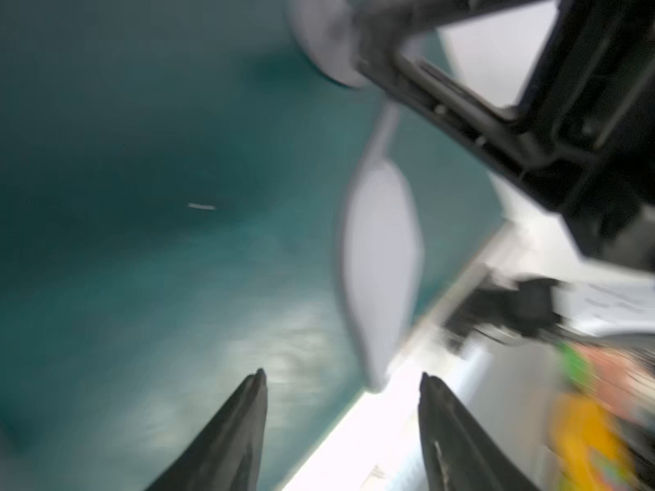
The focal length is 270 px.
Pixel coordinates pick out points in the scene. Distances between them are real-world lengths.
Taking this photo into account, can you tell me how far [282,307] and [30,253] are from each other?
19.2 centimetres

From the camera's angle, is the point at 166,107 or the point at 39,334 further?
the point at 166,107

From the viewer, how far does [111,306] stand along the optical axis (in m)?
0.22

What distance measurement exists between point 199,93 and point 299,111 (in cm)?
11.1

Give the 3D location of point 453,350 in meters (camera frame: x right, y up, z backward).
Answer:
(0.202, -0.156, -0.431)

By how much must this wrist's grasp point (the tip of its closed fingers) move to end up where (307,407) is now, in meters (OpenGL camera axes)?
(-0.026, -0.111, -0.198)

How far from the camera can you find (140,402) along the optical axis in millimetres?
222

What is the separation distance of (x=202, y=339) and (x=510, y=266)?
0.59m

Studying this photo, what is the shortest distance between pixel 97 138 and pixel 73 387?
0.17 m

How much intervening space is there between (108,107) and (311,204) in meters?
0.20

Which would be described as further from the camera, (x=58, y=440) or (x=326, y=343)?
(x=326, y=343)

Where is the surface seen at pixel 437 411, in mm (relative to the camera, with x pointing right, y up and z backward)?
(31, -43, -76)

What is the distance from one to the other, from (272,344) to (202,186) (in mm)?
160

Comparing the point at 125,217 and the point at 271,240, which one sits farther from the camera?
the point at 271,240

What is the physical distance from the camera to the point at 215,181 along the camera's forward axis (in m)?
0.28

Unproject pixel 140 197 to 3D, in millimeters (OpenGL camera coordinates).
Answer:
(-157, 38, -242)

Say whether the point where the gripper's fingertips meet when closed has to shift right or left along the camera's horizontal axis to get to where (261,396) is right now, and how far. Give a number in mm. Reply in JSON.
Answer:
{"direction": "left", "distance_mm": 27}

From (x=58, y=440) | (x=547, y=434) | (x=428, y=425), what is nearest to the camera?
(x=428, y=425)

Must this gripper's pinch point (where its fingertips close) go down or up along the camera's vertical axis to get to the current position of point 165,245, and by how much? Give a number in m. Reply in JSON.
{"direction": "up", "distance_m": 0.048}

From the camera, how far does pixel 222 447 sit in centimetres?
6.6

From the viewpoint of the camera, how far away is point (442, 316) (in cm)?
42.8

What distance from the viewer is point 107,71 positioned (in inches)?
9.51

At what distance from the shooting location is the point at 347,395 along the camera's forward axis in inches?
12.68

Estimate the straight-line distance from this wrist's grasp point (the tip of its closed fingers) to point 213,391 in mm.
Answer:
197

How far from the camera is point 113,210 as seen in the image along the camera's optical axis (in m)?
0.23

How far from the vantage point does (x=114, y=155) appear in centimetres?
23.7

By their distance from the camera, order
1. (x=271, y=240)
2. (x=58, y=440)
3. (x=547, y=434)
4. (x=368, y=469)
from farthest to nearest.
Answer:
(x=547, y=434) > (x=368, y=469) > (x=271, y=240) > (x=58, y=440)
